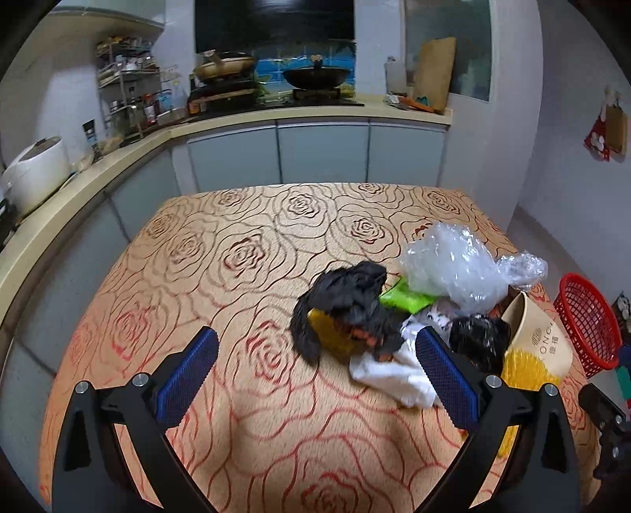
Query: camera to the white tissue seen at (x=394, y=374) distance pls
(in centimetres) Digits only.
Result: 14
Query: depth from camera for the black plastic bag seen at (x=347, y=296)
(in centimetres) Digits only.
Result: 15
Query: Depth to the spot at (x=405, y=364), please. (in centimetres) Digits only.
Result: 17
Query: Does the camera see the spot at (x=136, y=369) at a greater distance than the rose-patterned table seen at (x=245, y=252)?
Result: No.
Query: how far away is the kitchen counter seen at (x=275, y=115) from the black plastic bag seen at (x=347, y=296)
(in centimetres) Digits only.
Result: 86
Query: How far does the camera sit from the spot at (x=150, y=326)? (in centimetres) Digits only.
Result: 22
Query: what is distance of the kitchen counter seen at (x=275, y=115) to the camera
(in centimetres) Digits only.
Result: 77
